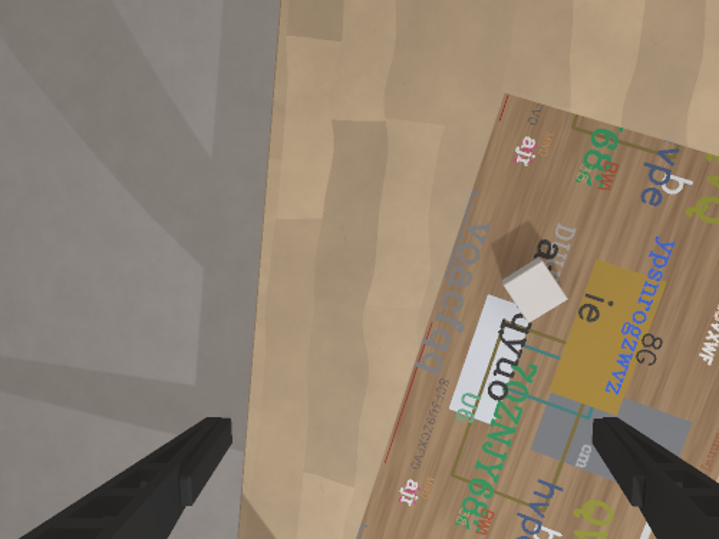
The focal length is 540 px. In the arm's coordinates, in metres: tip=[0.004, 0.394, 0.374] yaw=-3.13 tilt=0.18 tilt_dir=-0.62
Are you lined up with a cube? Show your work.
Cube: pixel (534, 290)
Going straight down, the gripper lands at: (470, 272)
Error right in the image ≈ 0.048 m
Error up in the image ≈ -0.009 m
Image right, in the arm's axes = (cos(yaw), sin(yaw)) = (cos(-3.13), sin(-3.13)) = (-1.000, -0.012)
Image up, in the arm's axes = (-sin(yaw), cos(yaw)) = (0.012, -1.000)
Move = error right × image right + error up × image up = 0.048 × (-1.000, -0.012) + (-0.009) × (0.012, -1.000) = (-0.048, 0.008) m
New position = tip + move = (0.004, 0.394) + (-0.048, 0.008) = (-0.044, 0.402) m
Distance to move = √((-0.048)² + 0.008²) = 0.049 m
Lined up (within 0.02 m)? 0.049 ≥ 0.02, so no
